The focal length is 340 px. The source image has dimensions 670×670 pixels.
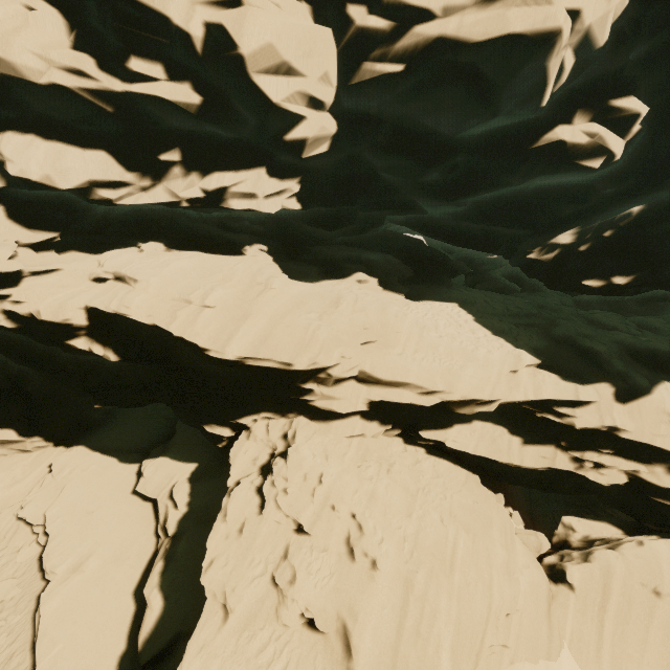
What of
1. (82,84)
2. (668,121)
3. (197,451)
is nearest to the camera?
(82,84)

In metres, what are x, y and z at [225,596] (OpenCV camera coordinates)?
(-2.75, 6.55, 8.41)

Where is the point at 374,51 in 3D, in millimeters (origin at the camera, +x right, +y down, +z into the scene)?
(1197, -8631, 10211)

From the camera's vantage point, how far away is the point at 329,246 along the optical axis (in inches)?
674

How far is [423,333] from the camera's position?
1316 centimetres

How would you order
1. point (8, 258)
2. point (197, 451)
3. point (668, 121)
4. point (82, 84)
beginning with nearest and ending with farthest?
point (82, 84) < point (8, 258) < point (668, 121) < point (197, 451)

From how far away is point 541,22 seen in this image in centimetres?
788

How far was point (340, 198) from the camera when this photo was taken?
47.6 feet

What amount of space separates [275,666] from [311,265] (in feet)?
43.4

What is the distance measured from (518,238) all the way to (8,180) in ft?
66.4

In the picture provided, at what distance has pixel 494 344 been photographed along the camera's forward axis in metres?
13.1

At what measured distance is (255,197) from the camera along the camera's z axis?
464 inches

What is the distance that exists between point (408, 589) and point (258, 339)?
7755 millimetres

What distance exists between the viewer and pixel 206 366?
1216 centimetres

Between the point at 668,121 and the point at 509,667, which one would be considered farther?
the point at 668,121

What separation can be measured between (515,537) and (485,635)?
331 cm

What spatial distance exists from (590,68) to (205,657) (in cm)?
1901

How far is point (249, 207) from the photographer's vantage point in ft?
38.8

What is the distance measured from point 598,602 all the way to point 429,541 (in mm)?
5950

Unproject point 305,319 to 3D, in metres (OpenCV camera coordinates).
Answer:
(-1.02, -0.52, 11.41)

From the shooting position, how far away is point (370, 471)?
1105cm

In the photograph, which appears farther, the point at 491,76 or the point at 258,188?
the point at 258,188

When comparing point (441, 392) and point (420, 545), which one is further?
point (441, 392)
